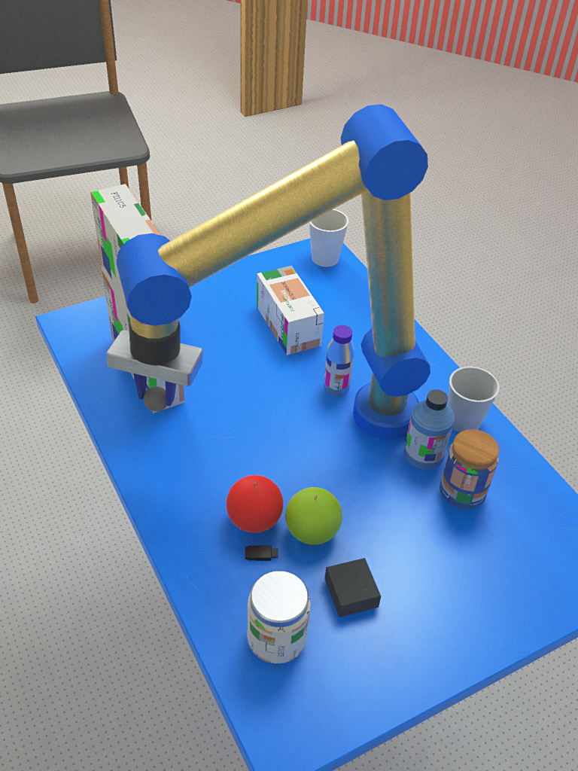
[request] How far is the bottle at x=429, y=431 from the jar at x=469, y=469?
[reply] roughly 0.3 ft
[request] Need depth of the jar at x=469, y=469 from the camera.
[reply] roughly 3.9 ft
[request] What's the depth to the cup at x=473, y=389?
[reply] roughly 4.4 ft
